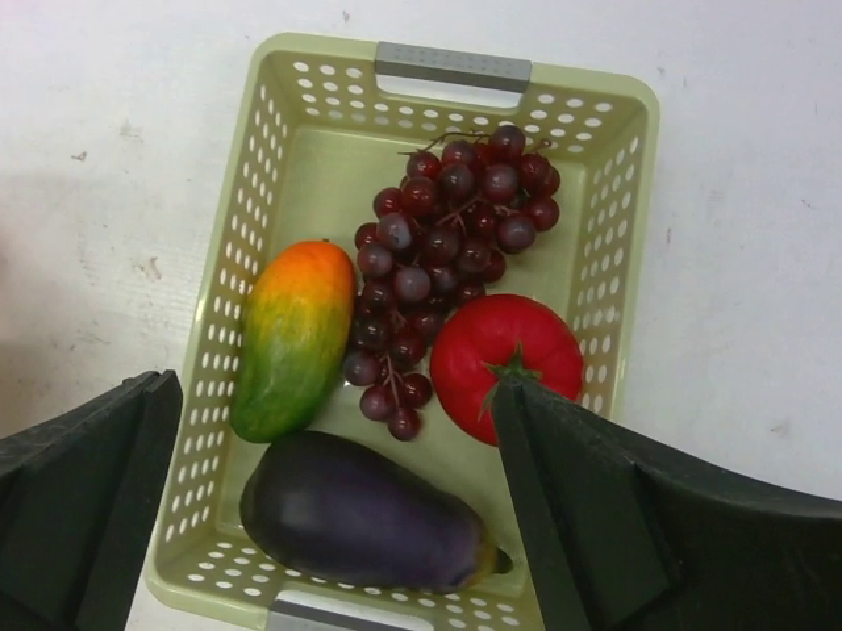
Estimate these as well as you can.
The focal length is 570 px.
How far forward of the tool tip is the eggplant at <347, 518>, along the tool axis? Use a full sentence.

To be level with the eggplant at <347, 518>, the gripper must still advance 2.2 centimeters.

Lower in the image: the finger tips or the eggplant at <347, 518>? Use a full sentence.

The eggplant at <347, 518> is lower in the image.

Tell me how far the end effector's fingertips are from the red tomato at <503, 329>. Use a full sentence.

The distance from the fingertips to the red tomato at <503, 329> is 16.1 centimeters.

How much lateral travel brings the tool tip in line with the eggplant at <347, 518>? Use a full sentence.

Relative to the jaws, the side-to-side position of the eggplant at <347, 518> is 0.4 centimeters to the right.

